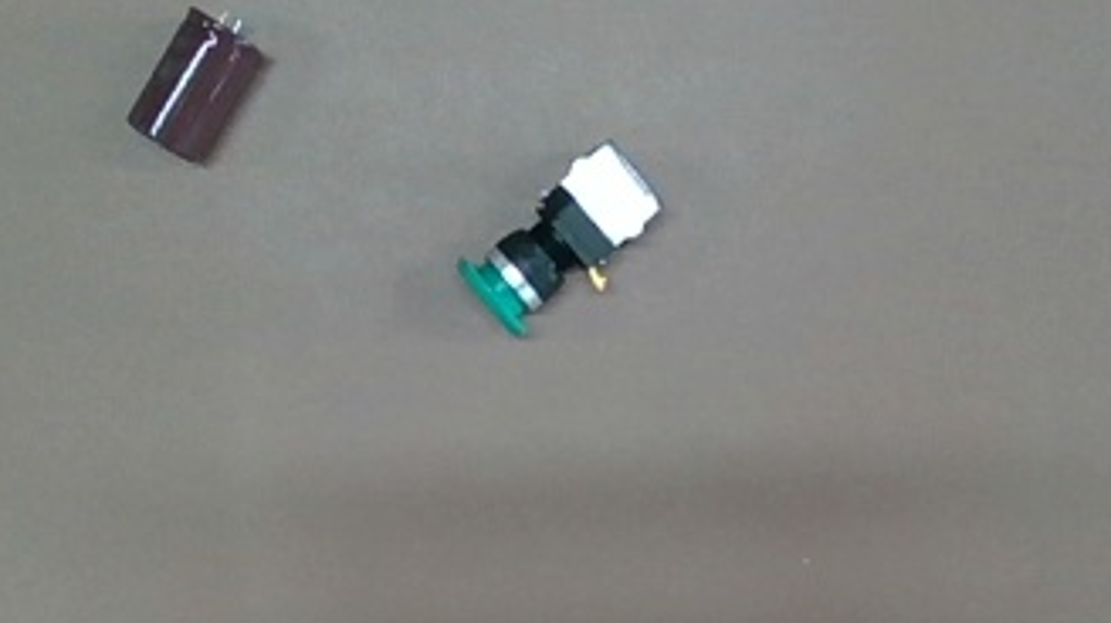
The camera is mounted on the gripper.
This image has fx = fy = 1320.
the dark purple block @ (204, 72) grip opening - 1.2 inches
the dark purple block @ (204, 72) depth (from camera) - 19.4 inches
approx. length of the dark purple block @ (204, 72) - 2.1 inches
